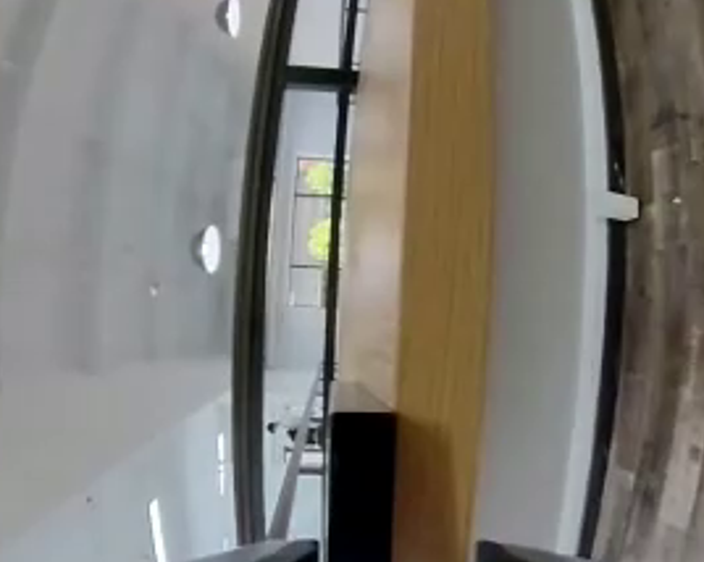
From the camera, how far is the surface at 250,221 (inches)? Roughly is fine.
From where the picture was taken, the surface at 250,221 is about 39 in away.
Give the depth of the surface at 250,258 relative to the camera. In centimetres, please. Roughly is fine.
From the viewpoint of this photo, the surface at 250,258 is 98 cm away.
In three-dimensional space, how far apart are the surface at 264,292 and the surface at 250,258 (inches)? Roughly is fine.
The 3D distance between the surface at 264,292 and the surface at 250,258 comes to 4 in.
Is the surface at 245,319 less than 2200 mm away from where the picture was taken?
yep
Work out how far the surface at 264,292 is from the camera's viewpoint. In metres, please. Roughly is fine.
The surface at 264,292 has a depth from the camera of 0.99 m.
